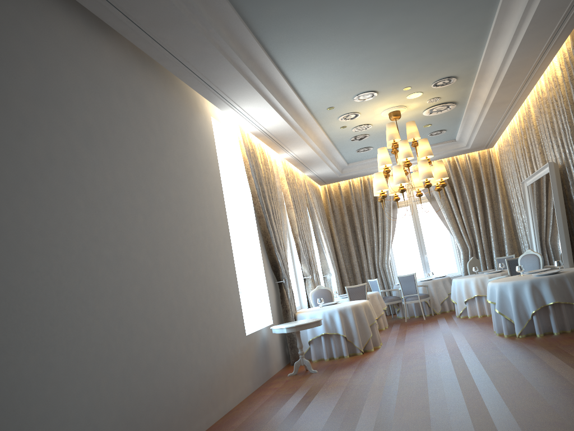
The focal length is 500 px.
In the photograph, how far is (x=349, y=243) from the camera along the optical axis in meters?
14.5

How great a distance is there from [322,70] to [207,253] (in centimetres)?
314

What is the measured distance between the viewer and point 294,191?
1142cm

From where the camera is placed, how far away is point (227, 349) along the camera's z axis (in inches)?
251

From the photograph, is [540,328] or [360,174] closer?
[540,328]

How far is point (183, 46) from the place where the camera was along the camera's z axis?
209 inches

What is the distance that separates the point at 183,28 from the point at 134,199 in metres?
1.77

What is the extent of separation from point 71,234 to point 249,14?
3060 millimetres

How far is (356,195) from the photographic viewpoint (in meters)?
14.8

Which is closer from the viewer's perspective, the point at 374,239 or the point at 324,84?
the point at 324,84

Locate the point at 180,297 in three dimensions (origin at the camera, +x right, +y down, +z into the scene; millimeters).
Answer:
(-1163, 888, 5415)

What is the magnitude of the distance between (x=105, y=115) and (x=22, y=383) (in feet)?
8.36

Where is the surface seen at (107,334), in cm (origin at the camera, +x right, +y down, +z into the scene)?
(-147, 97, 407)

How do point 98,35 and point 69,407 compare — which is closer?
point 69,407

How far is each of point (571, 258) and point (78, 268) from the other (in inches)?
303

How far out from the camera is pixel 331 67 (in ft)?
23.6

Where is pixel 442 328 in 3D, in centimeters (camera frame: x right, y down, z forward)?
(304, 221, 972)

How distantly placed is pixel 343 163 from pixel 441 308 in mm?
4509

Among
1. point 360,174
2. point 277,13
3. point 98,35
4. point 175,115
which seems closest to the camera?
point 98,35

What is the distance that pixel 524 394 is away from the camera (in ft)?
15.2

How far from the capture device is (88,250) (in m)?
4.05

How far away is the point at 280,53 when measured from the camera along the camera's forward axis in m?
6.46

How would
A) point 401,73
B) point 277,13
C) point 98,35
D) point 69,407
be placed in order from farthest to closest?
point 401,73
point 277,13
point 98,35
point 69,407
